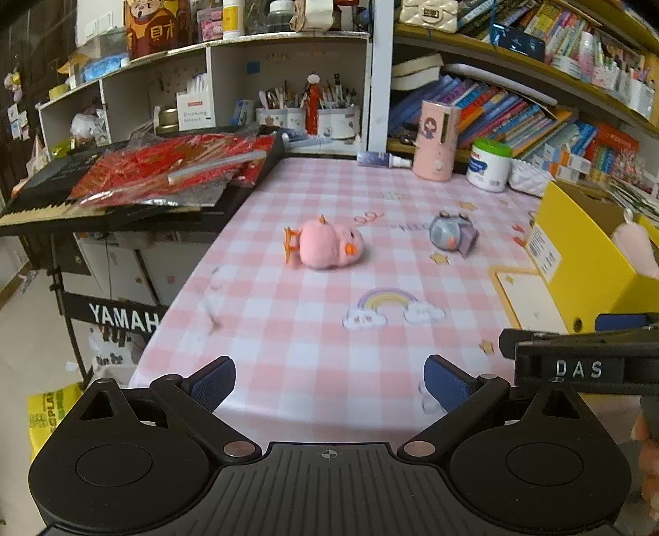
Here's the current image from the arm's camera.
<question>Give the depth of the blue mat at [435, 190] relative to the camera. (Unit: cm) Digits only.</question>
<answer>Not found.</answer>
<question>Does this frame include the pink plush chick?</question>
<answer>Yes.</answer>
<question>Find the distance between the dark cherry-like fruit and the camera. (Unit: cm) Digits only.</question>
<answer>Not in view.</answer>
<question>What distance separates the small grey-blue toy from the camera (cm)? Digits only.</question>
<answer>37.6</answer>
